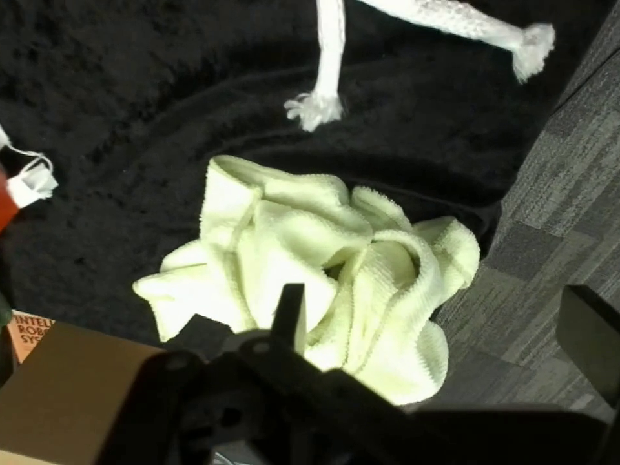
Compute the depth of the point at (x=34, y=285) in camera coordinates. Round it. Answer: Around 39 cm.
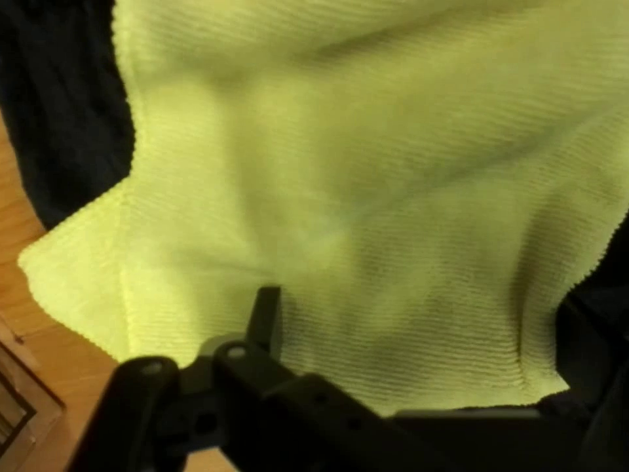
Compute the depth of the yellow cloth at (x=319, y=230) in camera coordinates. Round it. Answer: Around 15 cm.
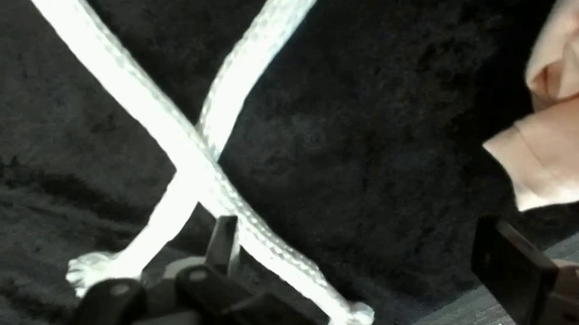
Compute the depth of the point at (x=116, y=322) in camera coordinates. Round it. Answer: Around 9 cm.
